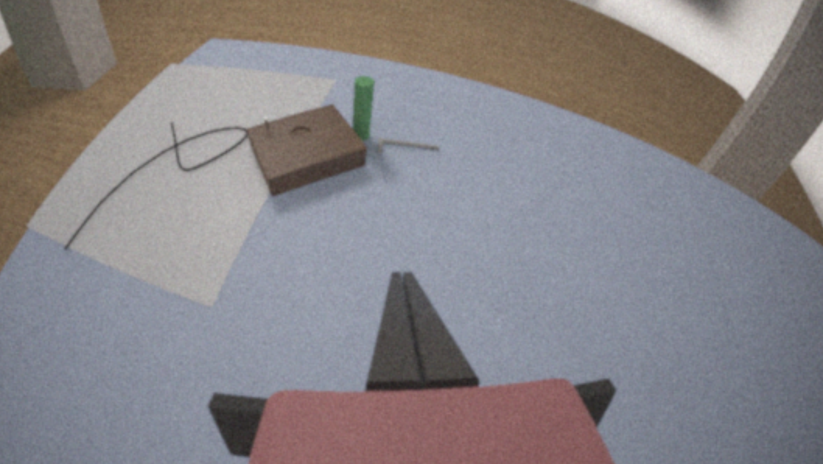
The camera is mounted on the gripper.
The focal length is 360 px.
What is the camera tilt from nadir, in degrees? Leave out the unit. 37
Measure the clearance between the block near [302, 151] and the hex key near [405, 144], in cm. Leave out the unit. 2.0
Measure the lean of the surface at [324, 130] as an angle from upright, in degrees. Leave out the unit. 90
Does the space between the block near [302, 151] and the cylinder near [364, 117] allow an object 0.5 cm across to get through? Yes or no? Yes
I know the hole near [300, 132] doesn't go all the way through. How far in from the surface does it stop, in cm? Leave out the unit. 0.4
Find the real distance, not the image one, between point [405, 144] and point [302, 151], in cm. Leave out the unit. 13.5
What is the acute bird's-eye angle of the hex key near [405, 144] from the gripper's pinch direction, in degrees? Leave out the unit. 5
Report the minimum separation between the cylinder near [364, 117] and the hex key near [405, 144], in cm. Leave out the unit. 1.2
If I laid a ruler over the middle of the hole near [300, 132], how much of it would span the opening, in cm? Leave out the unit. 2.6
